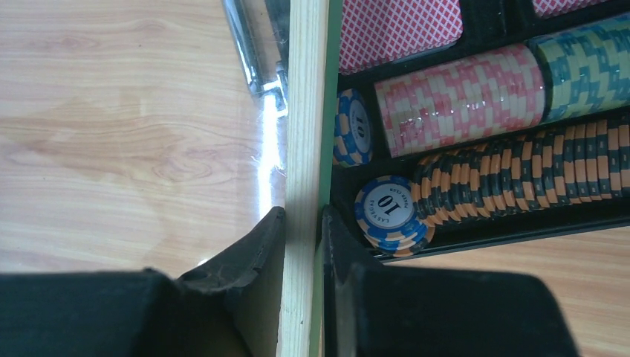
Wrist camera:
the spot at pixel 113,249 observed depth: 25cm.
the spot at pixel 438,98 observed depth: 14cm.
the spot at pixel 619,161 observed depth: 14cm.
the spot at pixel 407,52 observed depth: 16cm.
the spot at pixel 357,41 observed depth: 16cm.
